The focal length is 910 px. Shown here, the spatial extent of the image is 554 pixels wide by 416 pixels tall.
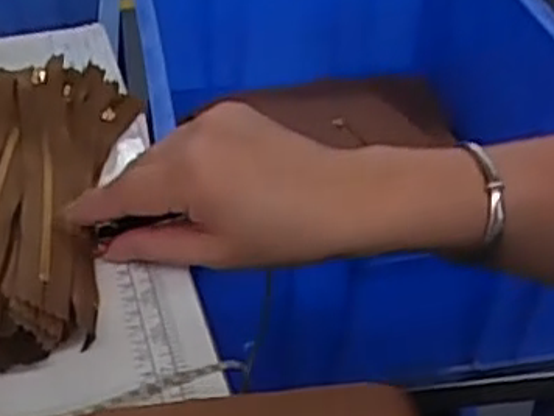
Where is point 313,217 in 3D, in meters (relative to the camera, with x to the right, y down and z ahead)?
(0.017, 0.004, 0.423)

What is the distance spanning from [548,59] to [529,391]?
0.53 m

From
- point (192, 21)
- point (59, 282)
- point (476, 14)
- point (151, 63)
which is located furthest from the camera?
point (476, 14)

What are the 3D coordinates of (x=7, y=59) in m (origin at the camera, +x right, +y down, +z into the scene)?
(-0.191, -0.105, 0.641)

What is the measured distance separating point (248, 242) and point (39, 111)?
178mm

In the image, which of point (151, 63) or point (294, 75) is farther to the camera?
point (294, 75)

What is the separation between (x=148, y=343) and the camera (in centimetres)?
40.4

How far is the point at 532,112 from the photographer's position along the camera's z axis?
1188mm

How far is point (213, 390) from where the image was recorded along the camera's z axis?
387mm

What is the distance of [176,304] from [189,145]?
81mm

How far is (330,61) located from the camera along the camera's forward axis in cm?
103.9

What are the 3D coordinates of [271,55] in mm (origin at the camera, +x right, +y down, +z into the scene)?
(-7, -167, 1015)

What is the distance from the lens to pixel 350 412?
369 millimetres

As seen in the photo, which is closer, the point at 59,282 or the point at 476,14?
the point at 59,282

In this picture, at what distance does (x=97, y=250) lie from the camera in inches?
17.70

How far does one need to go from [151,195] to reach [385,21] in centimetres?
66.6

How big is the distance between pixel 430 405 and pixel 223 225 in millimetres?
394

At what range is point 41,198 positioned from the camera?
44.8cm

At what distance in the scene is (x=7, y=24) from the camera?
1.05 m

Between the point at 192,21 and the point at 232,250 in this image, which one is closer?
the point at 232,250

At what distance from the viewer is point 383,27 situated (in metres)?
1.01

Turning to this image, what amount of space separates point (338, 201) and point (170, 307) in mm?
94

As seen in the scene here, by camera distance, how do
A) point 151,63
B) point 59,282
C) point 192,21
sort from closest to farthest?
point 59,282, point 151,63, point 192,21
